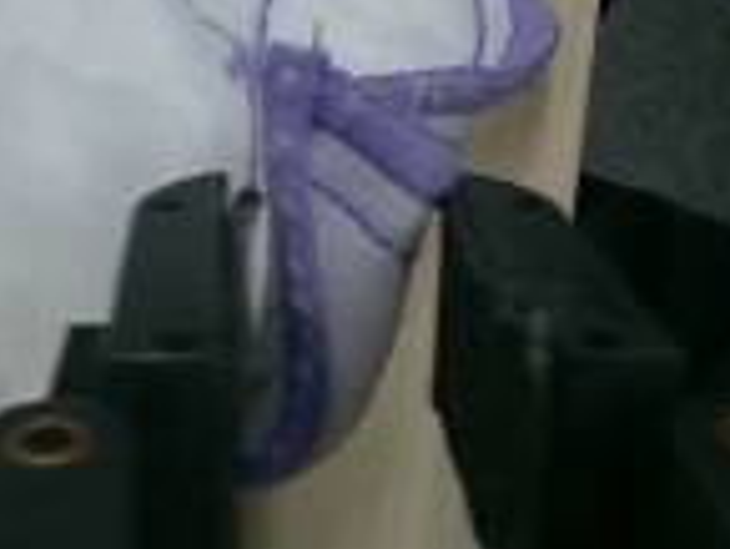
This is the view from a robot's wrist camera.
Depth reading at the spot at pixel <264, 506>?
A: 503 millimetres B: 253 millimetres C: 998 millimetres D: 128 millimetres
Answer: D
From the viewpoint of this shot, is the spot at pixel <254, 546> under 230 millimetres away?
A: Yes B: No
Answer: A
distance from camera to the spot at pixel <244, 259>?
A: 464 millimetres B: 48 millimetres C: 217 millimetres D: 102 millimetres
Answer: D
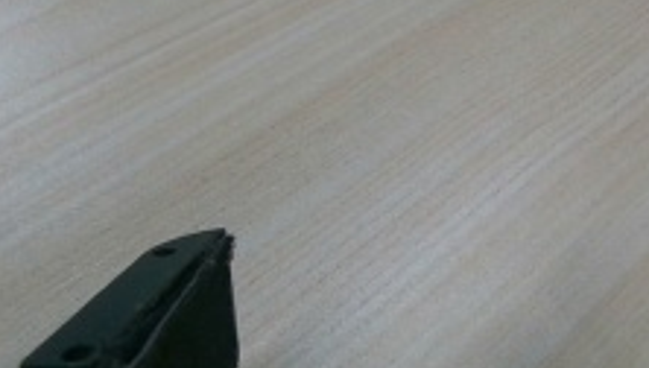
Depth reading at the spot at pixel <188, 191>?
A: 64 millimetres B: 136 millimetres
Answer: B
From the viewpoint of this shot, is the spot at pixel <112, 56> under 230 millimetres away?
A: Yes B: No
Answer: A
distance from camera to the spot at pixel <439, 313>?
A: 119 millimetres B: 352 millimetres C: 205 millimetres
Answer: A
